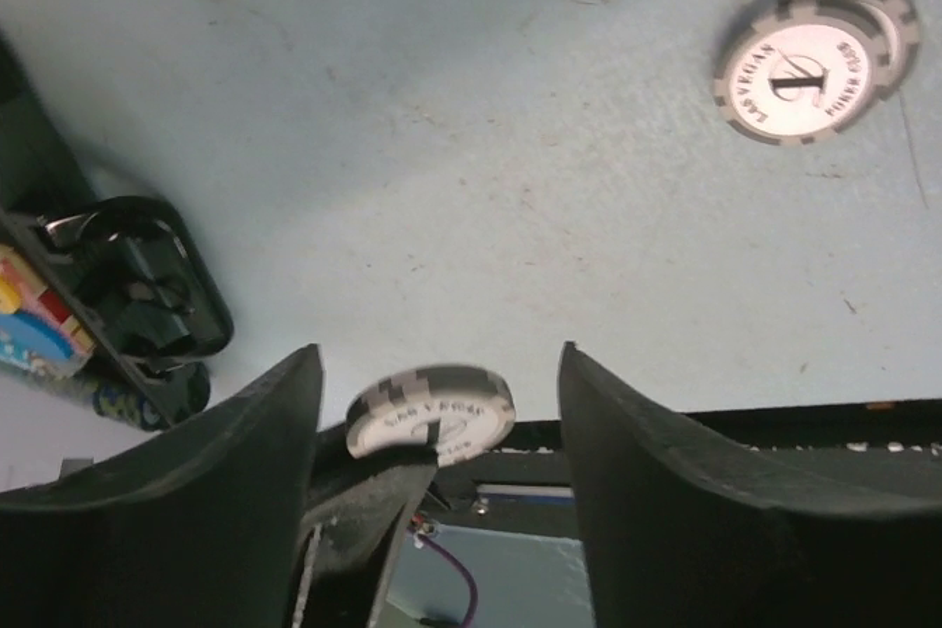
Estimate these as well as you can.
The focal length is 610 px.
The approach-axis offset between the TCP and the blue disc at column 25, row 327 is 13cm.
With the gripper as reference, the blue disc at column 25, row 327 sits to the left.
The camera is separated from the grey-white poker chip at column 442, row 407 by 13cm.
